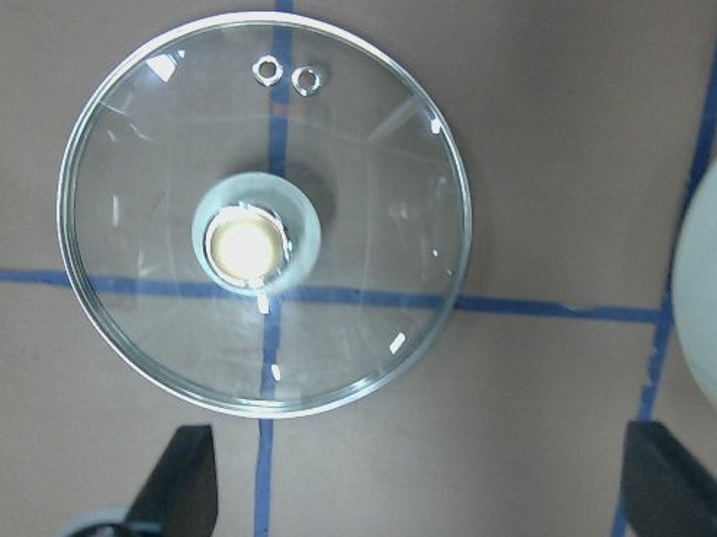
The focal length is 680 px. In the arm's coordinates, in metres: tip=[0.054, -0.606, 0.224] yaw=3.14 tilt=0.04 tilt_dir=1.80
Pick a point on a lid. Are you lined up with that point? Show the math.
Lid: pixel (365, 246)
Going straight down, the gripper lands at: (394, 244)
Offset right in the picture ≈ -0.017 m
Offset up in the picture ≈ 0.000 m
Picture right, in the arm's axes = (cos(yaw), sin(yaw)) = (cos(3.14), sin(3.14)) = (-1.000, 0.002)
Picture up, in the arm's axes = (-sin(yaw), cos(yaw)) = (-0.002, -1.000)
Move = offset right × picture right + offset up × picture up = -0.017 × (-1.000, 0.002) + 0.000 × (-0.002, -1.000) = (0.017, 0.000) m
New position = tip + move = (0.054, -0.606) + (0.017, 0.000) = (0.071, -0.606) m
Length of the move = √(0.017² + 0.000²) = 0.017 m
Lined up (within 0.02 m)? 0.017 < 0.02, so yes
